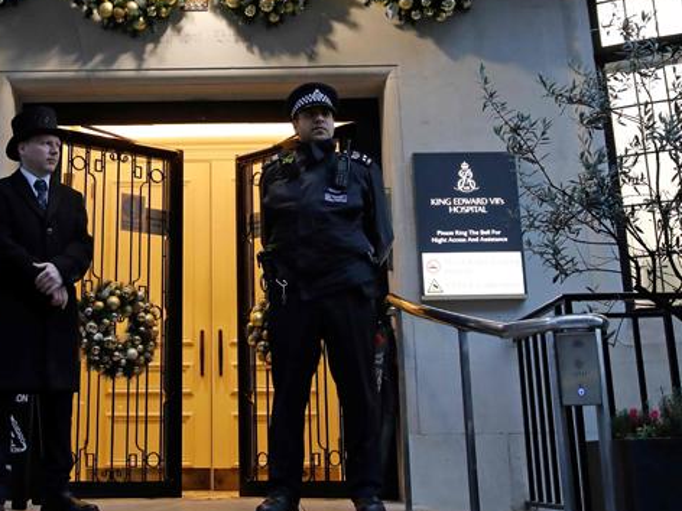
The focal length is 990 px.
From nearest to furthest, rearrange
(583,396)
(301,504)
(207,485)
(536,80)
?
1. (583,396)
2. (301,504)
3. (536,80)
4. (207,485)

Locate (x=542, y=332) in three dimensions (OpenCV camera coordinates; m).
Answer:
(0.74, 0.28, 3.85)

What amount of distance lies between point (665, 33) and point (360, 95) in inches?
76.1

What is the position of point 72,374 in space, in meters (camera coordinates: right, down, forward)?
(-1.21, 0.54, 4.37)

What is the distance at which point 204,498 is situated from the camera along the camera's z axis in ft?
20.3

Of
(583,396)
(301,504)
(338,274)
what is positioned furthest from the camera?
(301,504)

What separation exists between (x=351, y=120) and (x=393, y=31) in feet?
2.06

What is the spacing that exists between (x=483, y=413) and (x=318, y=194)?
201 centimetres

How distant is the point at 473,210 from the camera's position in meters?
6.01

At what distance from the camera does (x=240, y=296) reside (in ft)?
21.4

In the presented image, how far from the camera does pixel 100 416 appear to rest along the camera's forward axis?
19.9ft

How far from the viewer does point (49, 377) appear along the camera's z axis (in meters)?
4.25

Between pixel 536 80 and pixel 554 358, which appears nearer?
pixel 554 358

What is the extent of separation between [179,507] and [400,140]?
2.54 m

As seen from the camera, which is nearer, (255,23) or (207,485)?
(255,23)

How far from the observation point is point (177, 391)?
20.2ft

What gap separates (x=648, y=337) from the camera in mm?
5993

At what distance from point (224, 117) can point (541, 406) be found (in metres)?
2.85

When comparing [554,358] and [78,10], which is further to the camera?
[78,10]

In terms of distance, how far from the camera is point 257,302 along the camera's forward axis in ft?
20.9

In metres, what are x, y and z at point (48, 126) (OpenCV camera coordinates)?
(-1.36, -0.60, 4.46)

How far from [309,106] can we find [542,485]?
2.27 m

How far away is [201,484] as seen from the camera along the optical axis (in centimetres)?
778
